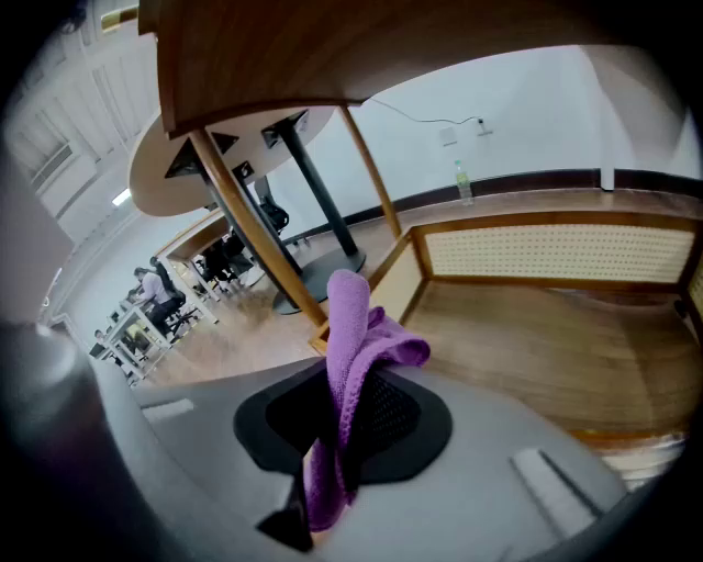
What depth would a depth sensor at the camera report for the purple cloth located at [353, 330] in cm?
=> Around 9.4 centimeters.
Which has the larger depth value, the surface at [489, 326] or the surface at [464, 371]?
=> Looks like the surface at [489, 326].
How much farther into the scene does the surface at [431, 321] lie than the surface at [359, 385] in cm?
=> by 21.6 centimeters
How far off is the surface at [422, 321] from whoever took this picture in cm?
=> Around 30.4 centimeters.
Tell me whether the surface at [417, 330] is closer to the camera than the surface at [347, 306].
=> no
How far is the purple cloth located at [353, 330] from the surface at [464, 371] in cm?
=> 22.1 centimeters or so.
